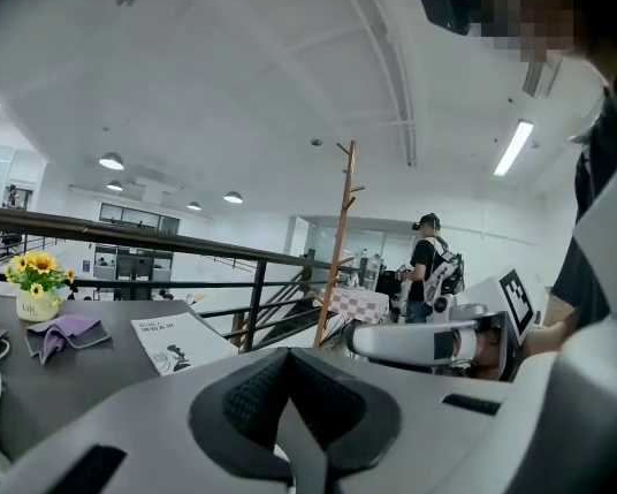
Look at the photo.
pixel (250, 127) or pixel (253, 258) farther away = pixel (250, 127)
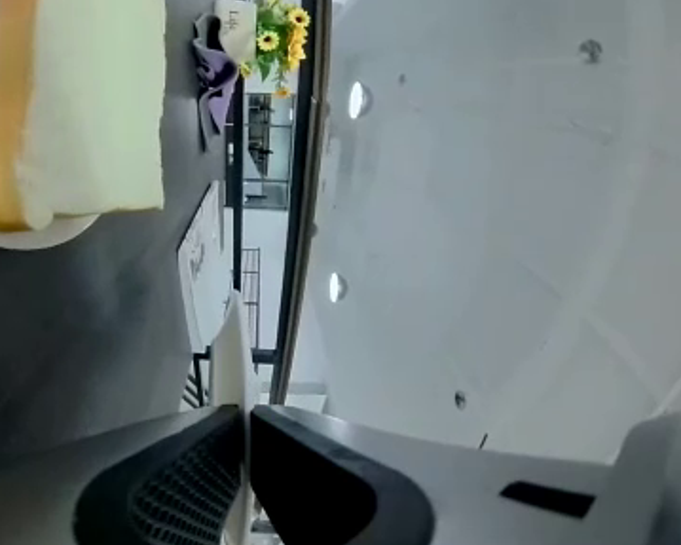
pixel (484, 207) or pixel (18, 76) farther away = pixel (484, 207)
